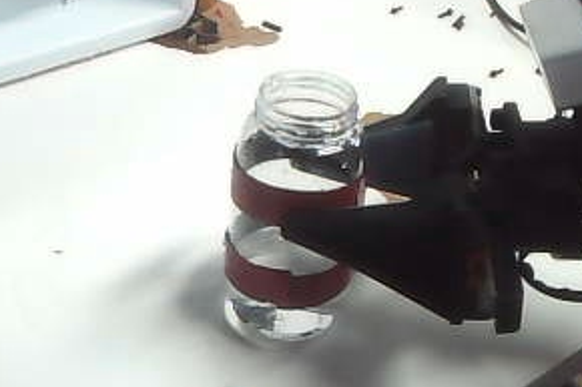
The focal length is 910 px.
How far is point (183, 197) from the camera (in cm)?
54.6
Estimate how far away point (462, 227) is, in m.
0.377
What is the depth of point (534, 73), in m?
0.673
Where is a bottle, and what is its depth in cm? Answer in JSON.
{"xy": [298, 159], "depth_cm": 39.5}
